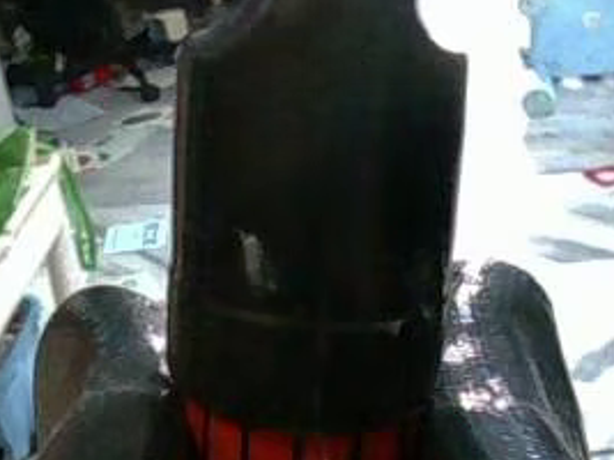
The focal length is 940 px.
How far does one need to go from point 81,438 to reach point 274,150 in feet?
0.085

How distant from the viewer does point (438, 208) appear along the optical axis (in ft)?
0.222

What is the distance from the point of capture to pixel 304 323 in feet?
0.218

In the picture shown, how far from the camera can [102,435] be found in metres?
0.069

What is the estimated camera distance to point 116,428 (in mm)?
70

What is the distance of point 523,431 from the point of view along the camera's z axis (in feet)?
0.233

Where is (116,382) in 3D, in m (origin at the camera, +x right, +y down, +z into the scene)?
(-0.016, 0.013, 0.077)

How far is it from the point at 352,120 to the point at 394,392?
0.020 metres

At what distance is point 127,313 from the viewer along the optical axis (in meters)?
0.090

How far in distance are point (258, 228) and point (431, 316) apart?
15 mm

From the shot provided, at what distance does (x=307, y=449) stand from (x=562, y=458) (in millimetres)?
18

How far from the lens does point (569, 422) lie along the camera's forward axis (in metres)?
0.076

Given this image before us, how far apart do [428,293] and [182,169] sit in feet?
0.066

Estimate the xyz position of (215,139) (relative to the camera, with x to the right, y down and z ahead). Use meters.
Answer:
(-0.007, -0.006, 0.066)

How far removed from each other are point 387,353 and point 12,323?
128.3 cm

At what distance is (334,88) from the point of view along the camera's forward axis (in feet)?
0.209

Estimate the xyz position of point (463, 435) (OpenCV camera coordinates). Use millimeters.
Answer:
(12, 16, 71)

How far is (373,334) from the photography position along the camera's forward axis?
67mm
